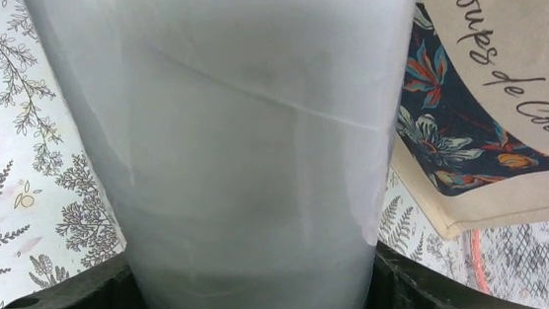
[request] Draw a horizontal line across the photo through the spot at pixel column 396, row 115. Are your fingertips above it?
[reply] No.
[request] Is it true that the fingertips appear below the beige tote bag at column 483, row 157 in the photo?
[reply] Yes.
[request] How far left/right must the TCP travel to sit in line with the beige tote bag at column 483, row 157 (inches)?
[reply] Approximately 6.8 inches to the right.
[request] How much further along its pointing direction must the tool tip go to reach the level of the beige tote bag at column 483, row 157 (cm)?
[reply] Roughly 12.5 centimeters ahead of the tips.
